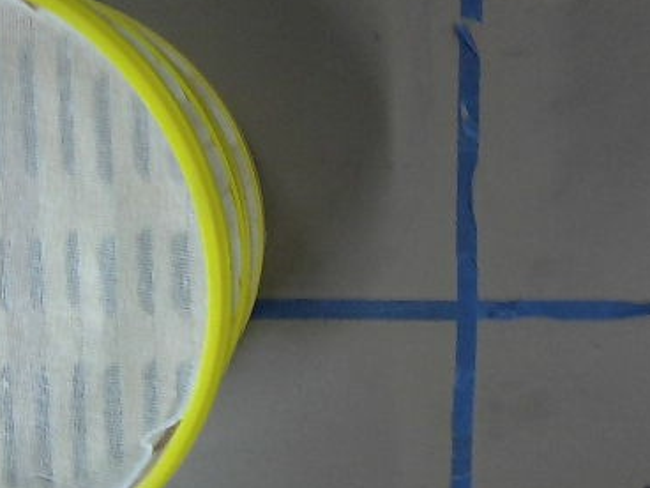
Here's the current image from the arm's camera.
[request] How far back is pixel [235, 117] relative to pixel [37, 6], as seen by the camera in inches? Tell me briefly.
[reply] 4.2 inches farther.
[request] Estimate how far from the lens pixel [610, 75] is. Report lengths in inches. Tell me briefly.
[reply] Looks like 14.7 inches.
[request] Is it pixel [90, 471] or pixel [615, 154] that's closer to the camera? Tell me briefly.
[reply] Pixel [90, 471], it seems.
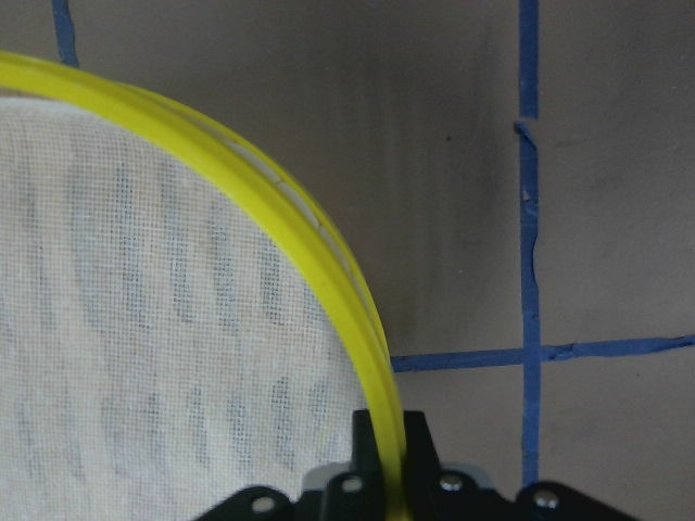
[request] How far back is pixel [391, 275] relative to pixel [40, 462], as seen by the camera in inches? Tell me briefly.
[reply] 4.6 inches farther.
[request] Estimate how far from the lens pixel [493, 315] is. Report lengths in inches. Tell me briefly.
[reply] Looks like 11.4 inches.
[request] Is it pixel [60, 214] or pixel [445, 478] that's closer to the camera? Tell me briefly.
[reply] Pixel [445, 478], it seems.
